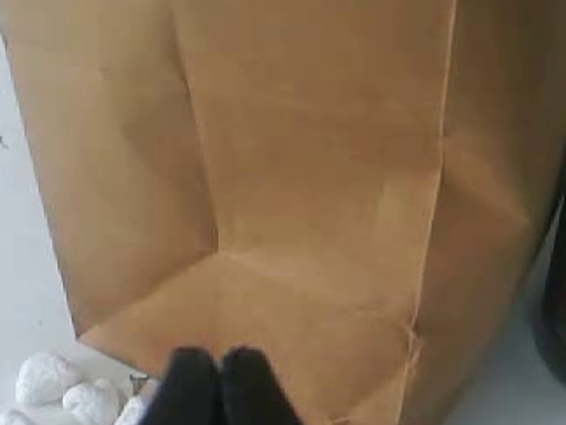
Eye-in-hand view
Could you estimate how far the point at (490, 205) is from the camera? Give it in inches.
8.4 inches
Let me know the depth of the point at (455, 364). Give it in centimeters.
25.3 centimeters
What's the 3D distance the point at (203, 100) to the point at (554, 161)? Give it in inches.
3.8 inches
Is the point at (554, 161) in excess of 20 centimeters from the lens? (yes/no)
yes
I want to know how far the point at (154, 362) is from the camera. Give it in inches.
12.0 inches
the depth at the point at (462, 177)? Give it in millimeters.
205 millimeters
